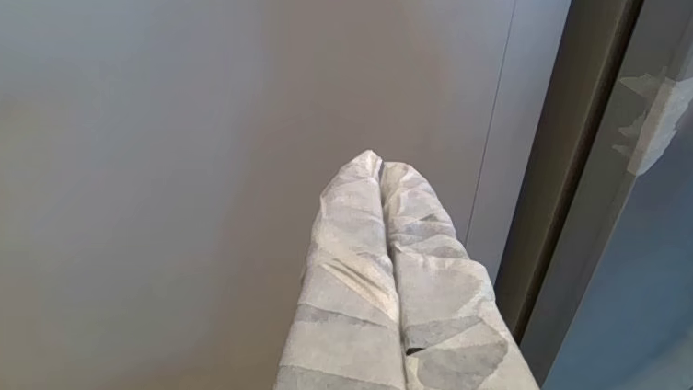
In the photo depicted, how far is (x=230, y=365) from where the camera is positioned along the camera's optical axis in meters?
0.50

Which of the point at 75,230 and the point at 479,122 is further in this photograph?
the point at 479,122

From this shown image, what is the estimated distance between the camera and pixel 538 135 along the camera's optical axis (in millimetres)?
585

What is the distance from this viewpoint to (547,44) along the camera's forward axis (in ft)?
1.59

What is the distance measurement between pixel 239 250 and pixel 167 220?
0.225ft

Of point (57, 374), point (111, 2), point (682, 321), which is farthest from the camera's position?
point (682, 321)

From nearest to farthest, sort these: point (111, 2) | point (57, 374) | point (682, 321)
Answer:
1. point (111, 2)
2. point (57, 374)
3. point (682, 321)

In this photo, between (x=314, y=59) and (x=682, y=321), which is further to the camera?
(x=682, y=321)

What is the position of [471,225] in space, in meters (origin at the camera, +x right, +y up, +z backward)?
(0.115, -0.029, -0.573)

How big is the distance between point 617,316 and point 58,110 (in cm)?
66.6

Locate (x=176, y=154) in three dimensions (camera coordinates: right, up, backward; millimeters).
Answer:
(-98, 23, -346)

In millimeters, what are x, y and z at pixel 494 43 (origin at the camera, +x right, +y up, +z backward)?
(105, 108, -443)

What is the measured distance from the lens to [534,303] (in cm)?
70.9

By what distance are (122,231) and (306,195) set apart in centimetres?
12.8

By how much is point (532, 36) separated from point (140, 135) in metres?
0.30

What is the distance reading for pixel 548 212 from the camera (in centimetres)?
61.6

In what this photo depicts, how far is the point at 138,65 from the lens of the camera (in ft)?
0.99

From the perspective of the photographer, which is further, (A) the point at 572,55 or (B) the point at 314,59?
(A) the point at 572,55

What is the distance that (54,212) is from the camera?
1.059 ft

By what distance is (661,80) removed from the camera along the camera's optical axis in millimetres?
473

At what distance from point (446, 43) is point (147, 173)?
8.32 inches

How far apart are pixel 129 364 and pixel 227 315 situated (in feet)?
0.26

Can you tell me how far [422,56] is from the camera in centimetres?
40.5
